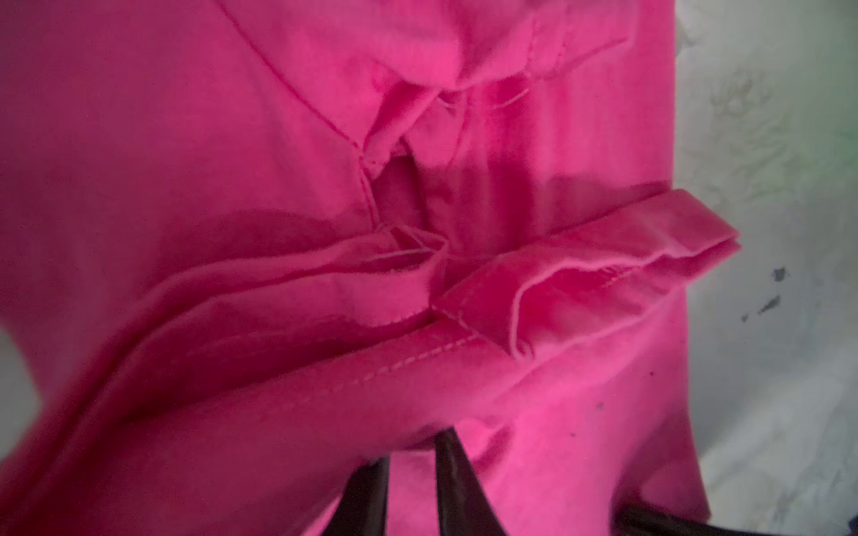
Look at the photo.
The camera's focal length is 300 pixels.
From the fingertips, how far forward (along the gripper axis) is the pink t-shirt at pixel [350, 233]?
15 millimetres
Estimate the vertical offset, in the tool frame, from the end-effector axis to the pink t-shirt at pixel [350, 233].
Up by 57 millimetres
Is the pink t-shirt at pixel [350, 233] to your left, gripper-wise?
Yes
